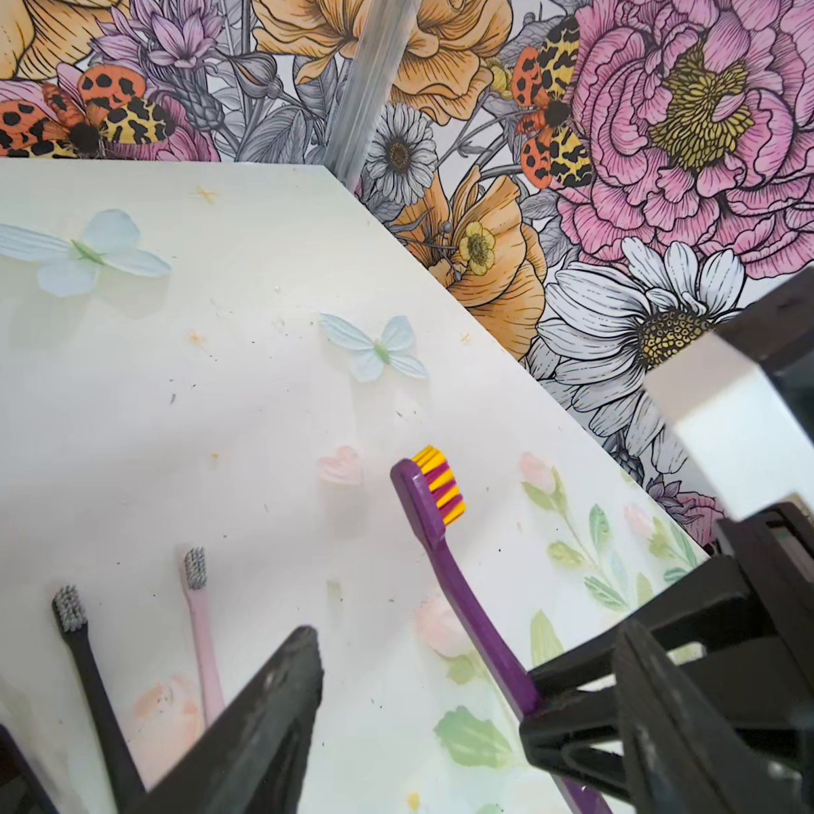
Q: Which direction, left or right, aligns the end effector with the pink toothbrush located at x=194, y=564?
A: left
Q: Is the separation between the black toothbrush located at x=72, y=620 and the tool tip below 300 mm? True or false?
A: true
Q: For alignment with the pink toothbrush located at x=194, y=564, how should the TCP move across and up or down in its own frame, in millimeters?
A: left 158 mm and down 111 mm
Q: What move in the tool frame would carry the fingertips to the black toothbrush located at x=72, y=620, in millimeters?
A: left 192 mm, down 102 mm and forward 88 mm
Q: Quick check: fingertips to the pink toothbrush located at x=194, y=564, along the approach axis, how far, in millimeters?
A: about 130 mm
